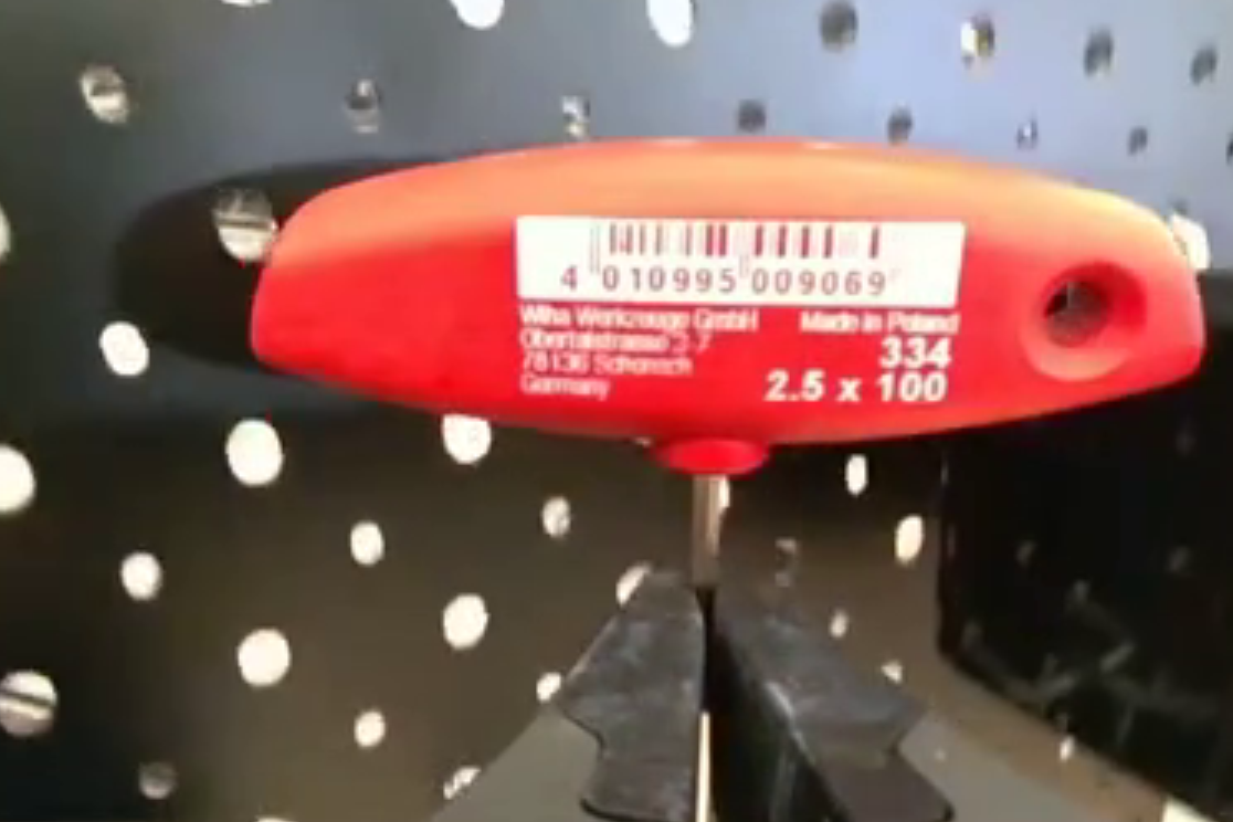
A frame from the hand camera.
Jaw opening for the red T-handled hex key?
1.2 inches

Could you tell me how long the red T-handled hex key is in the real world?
3.3 inches

